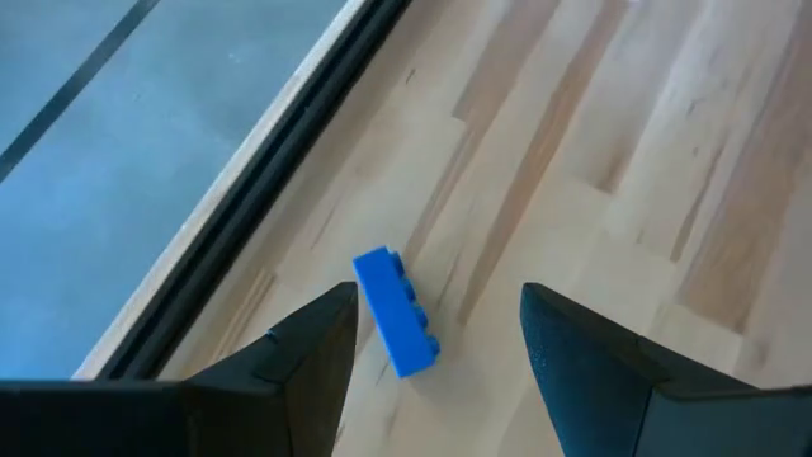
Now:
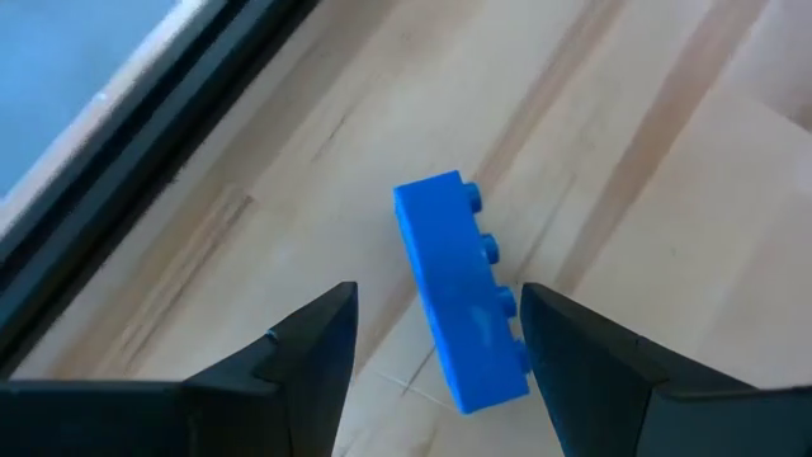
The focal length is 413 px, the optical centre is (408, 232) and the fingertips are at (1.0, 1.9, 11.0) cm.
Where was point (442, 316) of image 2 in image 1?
[385, 328]
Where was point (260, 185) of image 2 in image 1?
[281, 266]
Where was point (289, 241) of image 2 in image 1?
[300, 299]
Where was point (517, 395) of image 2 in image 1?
[429, 365]
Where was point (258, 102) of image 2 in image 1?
[277, 216]
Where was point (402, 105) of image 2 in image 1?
[360, 209]
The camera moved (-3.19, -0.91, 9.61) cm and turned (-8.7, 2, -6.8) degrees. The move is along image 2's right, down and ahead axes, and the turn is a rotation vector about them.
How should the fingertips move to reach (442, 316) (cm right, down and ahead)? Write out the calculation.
In image 1: (385, 328)
Lens distortion: small
Without the rotation = (385, 328) rotated by (8.7, -2, 6.8) degrees = (364, 260)
Disparity in x = 364 - 442 = -78 px
Pixels from centre = 364 - 408 = -44 px
Depth = (focal length * move right - pixels from centre * move ahead) / disparity = (413 * (-3.19) - (-44) * 9.61) / (-78) = (-1317.47 - (-422.84)) / (-78) = -894.63 / (-78) = 11.5 cm
Right of the camera = (x - centre x) * depth / focal length = (442 - 408) * 11.5 / 413 = 0.9 cm
Down from the camera = (y - centre y) * depth / focal length = (316 - 232) * 11.5 / 413 = 2.3 cm
Offset = (right, down, depth) - fingertips = (0.9, 2.3, 11.5) - (1.0, 1.9, 11.0) = (-0.1, 0.4, 0.5) cm
Between the fingers? yes
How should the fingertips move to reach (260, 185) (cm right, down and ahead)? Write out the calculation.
In image 1: (281, 266)
Lens distortion: small
Without the rotation = (281, 266) rotated by (8.7, -2, 6.8) degrees = (265, 187)
Disparity in x = 265 - 260 = 5 px, too small to triangulate
Depth: about 14.9 cm
Right of the camera = (x - centre x) * depth / focal length = (260 - 408) * 14.9 / 413 = -5.3 cm
Down from the camera = (y - centre y) * depth / focal length = (185 - 232) * 14.9 / 413 = -1.7 cm
Offset = (right, down, depth) - fingertips = (-5.3, -1.7, 14.9) - (1.0, 1.9, 11.0) = (-6.3, -3.6, 3.9) cm
Between the fingers? no
